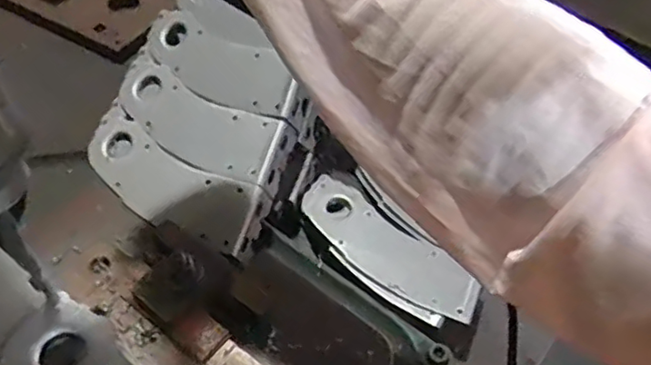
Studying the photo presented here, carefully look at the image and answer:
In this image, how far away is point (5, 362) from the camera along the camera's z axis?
30.3cm

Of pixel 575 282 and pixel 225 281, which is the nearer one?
pixel 575 282

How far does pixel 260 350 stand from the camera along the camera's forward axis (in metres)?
0.441

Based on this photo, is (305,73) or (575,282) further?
(305,73)

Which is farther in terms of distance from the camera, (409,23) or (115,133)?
(115,133)

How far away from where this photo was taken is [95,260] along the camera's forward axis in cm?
44.9

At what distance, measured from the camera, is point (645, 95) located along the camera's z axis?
0.219m

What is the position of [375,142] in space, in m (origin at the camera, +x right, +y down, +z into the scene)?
(0.022, -0.018, 0.265)

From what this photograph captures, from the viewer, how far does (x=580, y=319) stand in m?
0.242

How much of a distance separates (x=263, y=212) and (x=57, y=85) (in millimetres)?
423

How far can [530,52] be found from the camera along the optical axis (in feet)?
0.732

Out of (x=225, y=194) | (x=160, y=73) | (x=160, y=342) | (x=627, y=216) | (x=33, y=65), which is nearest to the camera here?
(x=627, y=216)

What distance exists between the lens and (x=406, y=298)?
0.503m

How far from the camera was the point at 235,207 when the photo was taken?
0.494 m

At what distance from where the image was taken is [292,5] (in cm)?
25.9

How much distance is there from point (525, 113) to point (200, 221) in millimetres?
323

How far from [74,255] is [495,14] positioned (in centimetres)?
38.1

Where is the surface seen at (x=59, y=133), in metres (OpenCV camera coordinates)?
(-0.344, -0.064, 0.783)

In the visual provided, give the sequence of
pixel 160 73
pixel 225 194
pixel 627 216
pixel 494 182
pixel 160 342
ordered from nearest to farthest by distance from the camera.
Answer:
pixel 627 216, pixel 494 182, pixel 160 342, pixel 225 194, pixel 160 73

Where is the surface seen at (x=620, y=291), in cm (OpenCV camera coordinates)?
(10.8, 4.0, 22.2)

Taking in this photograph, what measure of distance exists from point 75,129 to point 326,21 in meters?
0.621

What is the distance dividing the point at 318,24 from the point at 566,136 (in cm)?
11.0

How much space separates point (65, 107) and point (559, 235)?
70.1 cm
